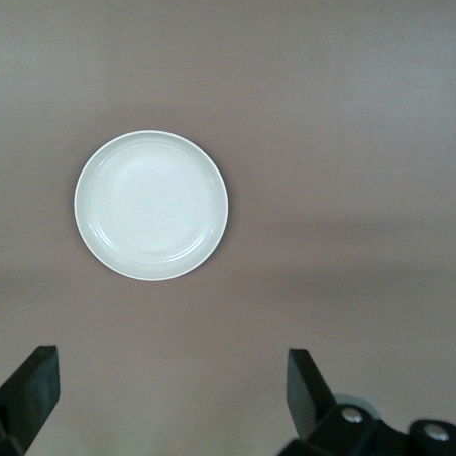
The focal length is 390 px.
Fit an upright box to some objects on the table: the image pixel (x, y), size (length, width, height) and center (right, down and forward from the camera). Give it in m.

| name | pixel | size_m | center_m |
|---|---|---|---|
| white plate | [149, 205] | [0.194, 0.194, 0.018] | [-0.101, -0.027, 0.513] |

